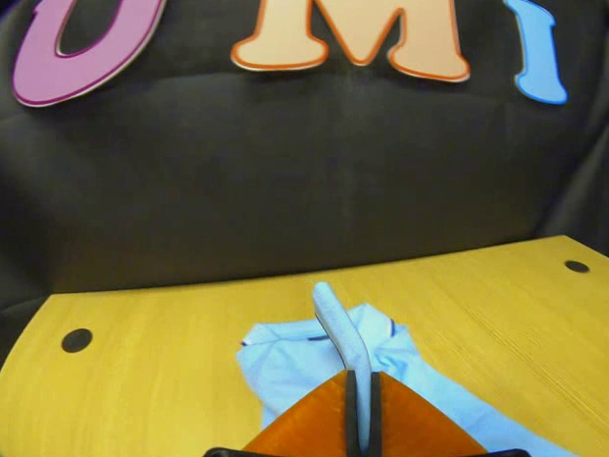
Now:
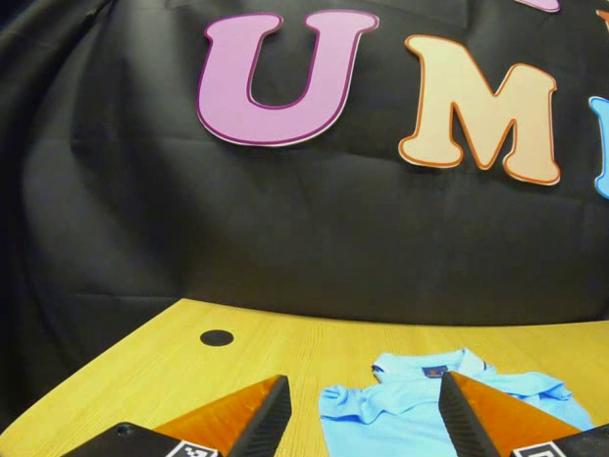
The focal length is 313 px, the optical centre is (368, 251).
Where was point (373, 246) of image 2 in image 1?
[218, 186]
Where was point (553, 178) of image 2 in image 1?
[460, 74]
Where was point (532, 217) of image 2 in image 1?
[434, 122]
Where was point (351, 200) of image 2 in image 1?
[180, 132]
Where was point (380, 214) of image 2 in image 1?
[220, 142]
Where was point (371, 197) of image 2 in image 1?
[204, 123]
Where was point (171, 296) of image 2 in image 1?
[39, 296]
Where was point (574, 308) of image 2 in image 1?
[503, 232]
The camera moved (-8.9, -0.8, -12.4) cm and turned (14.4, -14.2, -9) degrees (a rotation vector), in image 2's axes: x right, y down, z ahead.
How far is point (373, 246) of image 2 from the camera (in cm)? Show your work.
Same point in image 1: (218, 186)
Lens distortion: too large to triangulate
Depth: about 51.3 cm
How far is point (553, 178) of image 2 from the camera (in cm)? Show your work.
Same point in image 1: (460, 74)
Lens distortion: too large to triangulate
Depth: about 50.1 cm
